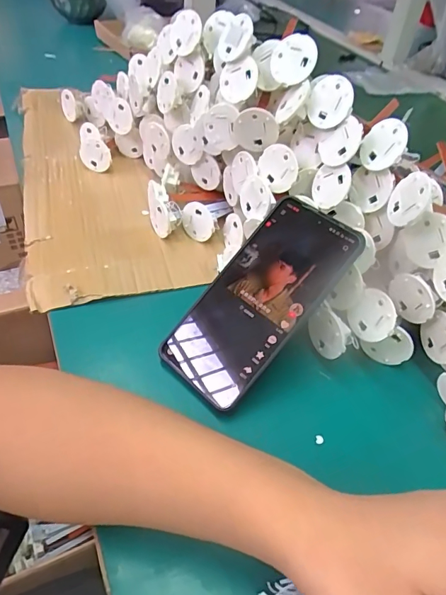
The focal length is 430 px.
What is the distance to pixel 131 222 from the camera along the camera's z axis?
44.5cm

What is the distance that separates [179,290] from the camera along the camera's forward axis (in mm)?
387

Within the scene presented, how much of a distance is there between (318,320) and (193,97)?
25.9 cm

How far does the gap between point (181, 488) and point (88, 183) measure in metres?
0.39

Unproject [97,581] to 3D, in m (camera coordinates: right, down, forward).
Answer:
(-0.129, 0.291, 0.445)

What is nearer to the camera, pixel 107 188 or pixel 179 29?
pixel 179 29

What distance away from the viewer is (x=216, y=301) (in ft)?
1.09

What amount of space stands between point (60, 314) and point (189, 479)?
8.34 inches

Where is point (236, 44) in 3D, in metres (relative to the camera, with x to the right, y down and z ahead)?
(0.012, -0.214, 0.367)

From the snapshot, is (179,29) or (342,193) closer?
(342,193)

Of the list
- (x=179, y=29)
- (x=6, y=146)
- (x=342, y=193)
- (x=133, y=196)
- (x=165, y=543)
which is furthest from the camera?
(x=6, y=146)

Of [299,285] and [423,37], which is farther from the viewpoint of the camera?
[423,37]

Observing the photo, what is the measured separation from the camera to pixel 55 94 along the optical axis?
61.7cm

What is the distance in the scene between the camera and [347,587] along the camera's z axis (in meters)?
0.17

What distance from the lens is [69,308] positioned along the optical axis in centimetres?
36.7

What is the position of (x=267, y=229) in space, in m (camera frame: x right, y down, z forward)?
(0.035, -0.053, 0.339)

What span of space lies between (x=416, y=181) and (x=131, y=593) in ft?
1.02

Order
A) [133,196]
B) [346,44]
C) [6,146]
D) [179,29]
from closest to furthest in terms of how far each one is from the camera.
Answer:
[179,29], [133,196], [346,44], [6,146]

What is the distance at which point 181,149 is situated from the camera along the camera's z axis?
0.45 m

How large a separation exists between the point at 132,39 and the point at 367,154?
593 mm

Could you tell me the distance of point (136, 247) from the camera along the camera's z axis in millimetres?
415

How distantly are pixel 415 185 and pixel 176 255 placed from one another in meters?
0.22

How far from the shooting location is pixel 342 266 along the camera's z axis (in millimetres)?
310
